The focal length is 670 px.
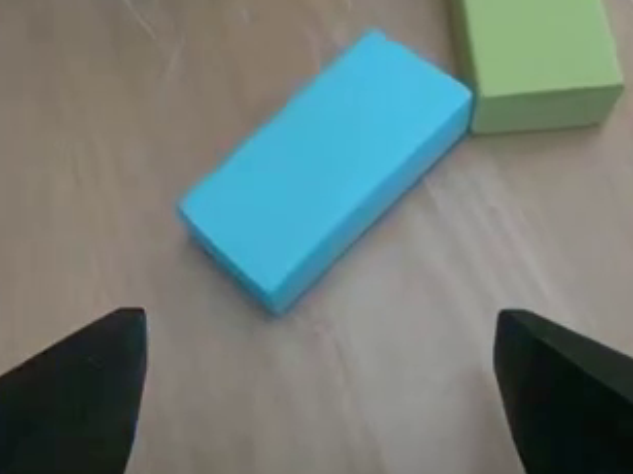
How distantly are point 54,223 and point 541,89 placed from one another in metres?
0.11

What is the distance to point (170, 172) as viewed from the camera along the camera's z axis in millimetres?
157

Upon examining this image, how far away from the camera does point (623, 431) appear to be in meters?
0.08

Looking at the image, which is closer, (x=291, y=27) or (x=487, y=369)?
(x=487, y=369)

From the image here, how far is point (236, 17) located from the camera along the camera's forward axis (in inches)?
6.87

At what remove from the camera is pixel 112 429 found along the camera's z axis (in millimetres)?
87

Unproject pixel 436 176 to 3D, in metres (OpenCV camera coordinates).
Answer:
(0.026, -0.014, 0.150)

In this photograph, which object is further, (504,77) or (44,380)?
(504,77)

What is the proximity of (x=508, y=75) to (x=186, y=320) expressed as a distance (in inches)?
3.35

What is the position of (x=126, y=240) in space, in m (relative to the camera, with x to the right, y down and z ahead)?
(-0.044, 0.001, 0.151)

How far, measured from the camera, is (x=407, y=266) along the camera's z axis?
0.468 ft

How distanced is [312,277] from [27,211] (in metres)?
0.07

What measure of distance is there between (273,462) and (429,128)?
7.3cm

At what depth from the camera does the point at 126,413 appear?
0.09 meters

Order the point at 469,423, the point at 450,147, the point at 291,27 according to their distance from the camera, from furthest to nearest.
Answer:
the point at 291,27, the point at 450,147, the point at 469,423

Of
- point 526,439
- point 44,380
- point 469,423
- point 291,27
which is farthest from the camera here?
point 291,27

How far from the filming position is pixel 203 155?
15.8 centimetres

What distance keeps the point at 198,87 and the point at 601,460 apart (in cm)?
12.3

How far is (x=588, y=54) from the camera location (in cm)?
14.3

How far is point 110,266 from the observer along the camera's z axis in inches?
5.86

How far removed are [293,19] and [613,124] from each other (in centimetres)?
8.0

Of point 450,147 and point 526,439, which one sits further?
point 450,147

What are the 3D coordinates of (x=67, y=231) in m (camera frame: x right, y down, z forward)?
(-0.059, -0.001, 0.153)
